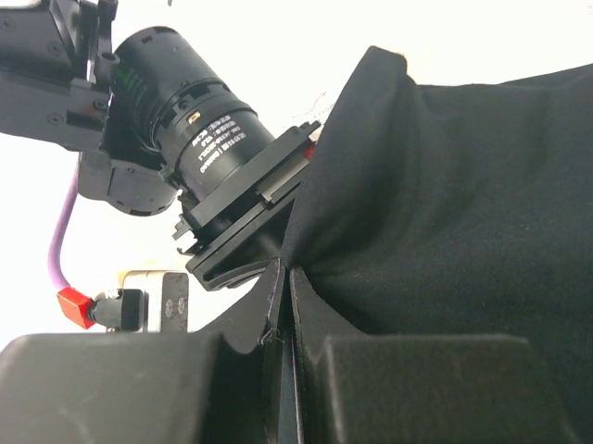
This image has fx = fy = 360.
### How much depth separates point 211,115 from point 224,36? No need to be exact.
29 cm

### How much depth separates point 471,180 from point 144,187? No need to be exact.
7 cm

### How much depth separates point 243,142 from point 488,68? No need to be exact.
3 cm

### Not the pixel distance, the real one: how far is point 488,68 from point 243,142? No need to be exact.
15 cm

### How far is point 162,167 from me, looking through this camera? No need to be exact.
23 cm

